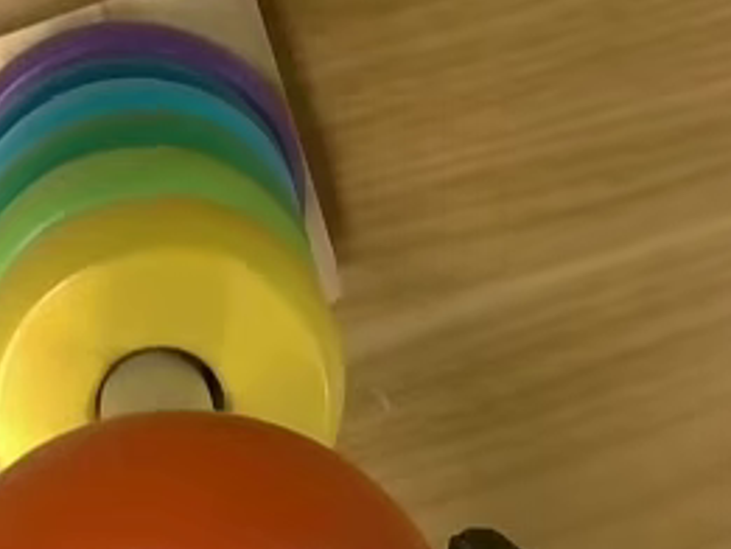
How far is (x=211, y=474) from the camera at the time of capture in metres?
0.08

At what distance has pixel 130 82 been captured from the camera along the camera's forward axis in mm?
191

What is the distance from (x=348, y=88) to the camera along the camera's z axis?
0.27m

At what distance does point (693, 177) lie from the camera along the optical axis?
0.30 m

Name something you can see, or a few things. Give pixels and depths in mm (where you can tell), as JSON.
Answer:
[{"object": "darker green ring", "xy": [121, 130]}, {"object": "orange ring", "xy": [183, 527]}, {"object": "peg", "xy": [161, 385], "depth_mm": 133}, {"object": "purple ring", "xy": [102, 46]}, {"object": "light green ring", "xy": [88, 189]}, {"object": "yellow ring", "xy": [102, 295]}]

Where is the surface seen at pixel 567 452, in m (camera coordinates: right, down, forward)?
(0.054, 0.048, 0.316)

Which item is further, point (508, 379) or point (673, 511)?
point (673, 511)

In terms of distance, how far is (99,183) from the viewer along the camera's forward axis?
0.497 feet

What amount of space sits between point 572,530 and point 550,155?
4.25 inches

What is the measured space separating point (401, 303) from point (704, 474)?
10.3 centimetres

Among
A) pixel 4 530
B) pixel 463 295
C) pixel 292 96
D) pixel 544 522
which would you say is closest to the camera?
pixel 4 530

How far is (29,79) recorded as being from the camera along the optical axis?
0.678 ft

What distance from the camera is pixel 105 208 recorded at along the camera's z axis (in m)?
0.14

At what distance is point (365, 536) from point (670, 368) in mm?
248

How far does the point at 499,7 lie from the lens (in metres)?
0.28

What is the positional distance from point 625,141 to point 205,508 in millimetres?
235

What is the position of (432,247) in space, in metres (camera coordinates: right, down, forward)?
(0.016, -0.007, 0.290)

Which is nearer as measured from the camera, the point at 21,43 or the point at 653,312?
the point at 21,43
